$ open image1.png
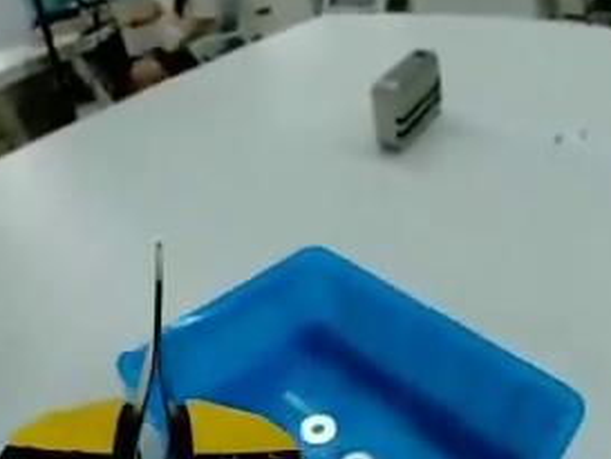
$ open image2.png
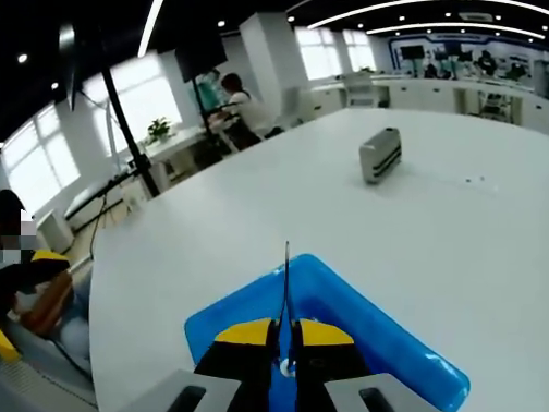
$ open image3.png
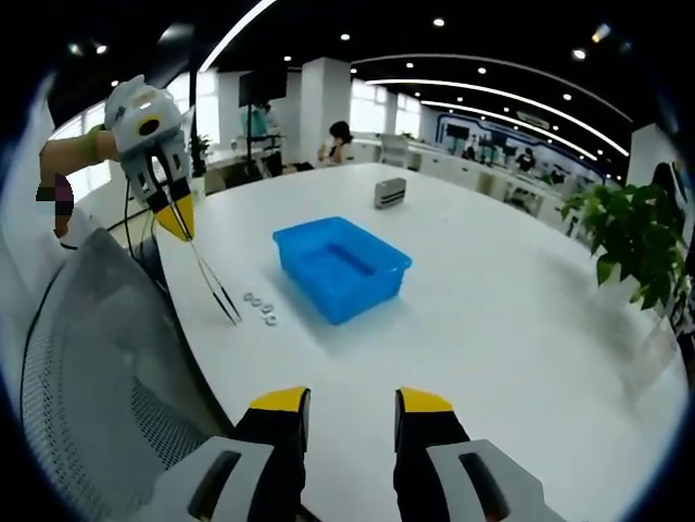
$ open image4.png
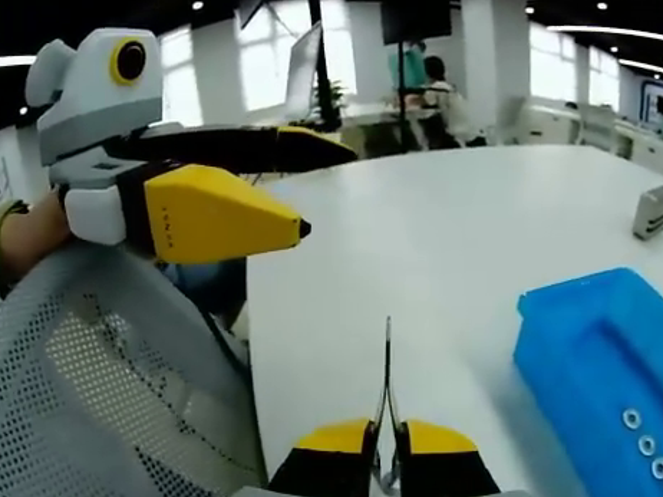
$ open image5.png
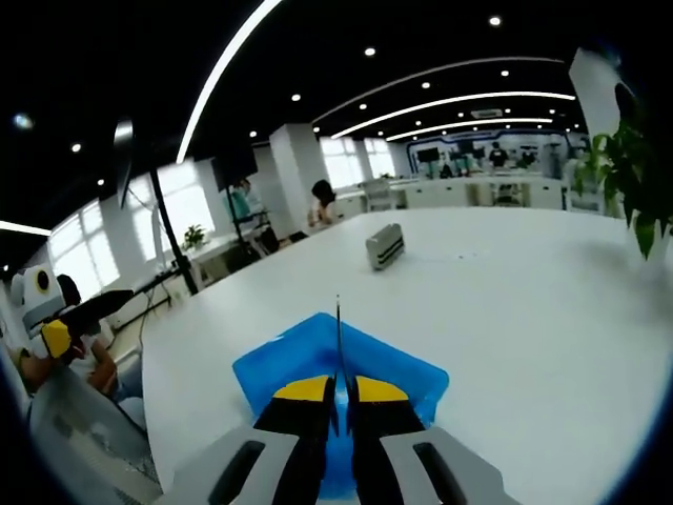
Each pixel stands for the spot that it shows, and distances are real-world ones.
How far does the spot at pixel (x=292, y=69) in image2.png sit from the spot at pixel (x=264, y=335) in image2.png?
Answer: ~439.1 cm
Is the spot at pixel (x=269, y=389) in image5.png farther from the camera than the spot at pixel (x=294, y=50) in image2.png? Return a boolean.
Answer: false
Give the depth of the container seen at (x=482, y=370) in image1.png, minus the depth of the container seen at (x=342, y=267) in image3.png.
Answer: -16.3 cm
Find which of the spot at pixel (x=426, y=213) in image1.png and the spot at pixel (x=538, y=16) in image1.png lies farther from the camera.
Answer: the spot at pixel (x=538, y=16) in image1.png
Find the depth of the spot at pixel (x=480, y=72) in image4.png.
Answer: ~321.8 cm
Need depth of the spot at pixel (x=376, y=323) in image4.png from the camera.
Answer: ~23.1 cm
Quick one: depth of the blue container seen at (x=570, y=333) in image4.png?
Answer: ~16.6 cm
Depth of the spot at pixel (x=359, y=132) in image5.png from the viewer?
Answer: ~542.3 cm
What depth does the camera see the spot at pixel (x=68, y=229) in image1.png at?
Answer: ~40.3 cm
